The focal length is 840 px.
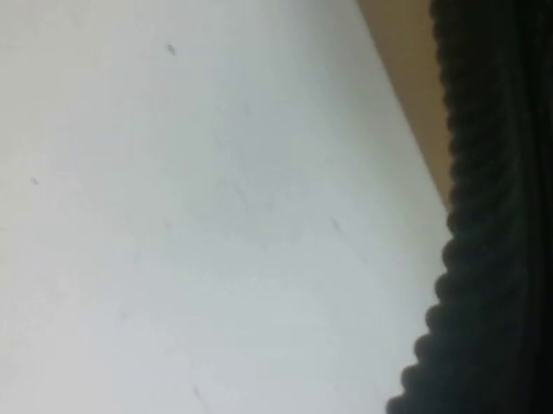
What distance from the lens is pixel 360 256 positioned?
1.381 ft

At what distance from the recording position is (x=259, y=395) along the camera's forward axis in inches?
15.14

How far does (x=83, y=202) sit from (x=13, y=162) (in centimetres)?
3.4

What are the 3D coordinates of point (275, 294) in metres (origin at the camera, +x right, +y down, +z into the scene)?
(-0.001, 0.042, 0.401)

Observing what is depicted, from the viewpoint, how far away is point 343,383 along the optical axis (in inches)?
15.69

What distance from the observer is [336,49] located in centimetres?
45.2

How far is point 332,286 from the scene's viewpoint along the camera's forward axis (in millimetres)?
412

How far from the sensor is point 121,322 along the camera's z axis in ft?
1.232

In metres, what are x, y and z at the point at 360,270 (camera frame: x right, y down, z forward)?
(0.042, 0.032, 0.419)

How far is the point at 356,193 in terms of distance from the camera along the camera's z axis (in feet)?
1.412

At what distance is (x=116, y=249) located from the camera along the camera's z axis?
384mm

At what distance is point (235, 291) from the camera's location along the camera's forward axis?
0.396m

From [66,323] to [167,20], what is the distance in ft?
0.520

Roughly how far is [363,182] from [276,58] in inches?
3.11

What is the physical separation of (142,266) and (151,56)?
0.105 meters

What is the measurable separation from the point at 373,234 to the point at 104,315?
140 mm

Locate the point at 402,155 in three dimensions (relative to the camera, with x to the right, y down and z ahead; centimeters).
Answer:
(6.7, -2.7, 44.5)

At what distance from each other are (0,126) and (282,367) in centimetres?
16.8
